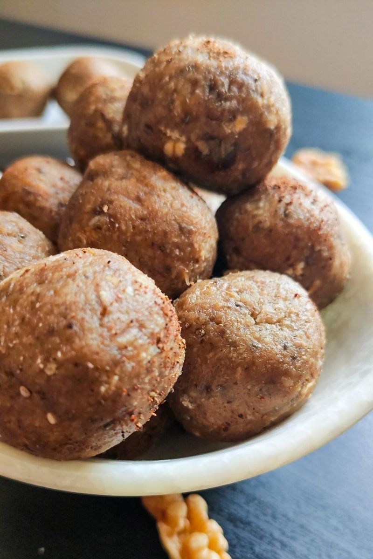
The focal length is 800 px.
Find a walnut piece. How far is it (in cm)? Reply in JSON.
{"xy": [322, 167], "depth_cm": 28.0}
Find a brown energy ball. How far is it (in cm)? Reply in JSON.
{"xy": [246, 354], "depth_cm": 14.9}
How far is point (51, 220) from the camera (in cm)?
17.5
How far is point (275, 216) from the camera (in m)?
0.170
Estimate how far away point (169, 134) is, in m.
0.162
